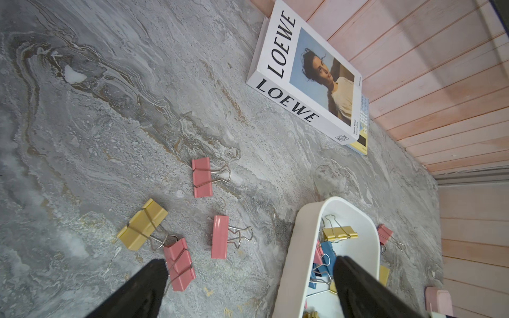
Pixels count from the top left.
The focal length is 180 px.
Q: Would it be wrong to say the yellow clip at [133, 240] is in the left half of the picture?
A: No
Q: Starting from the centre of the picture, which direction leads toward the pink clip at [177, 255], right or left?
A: Left
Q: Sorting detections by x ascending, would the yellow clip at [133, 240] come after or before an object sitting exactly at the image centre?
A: Before
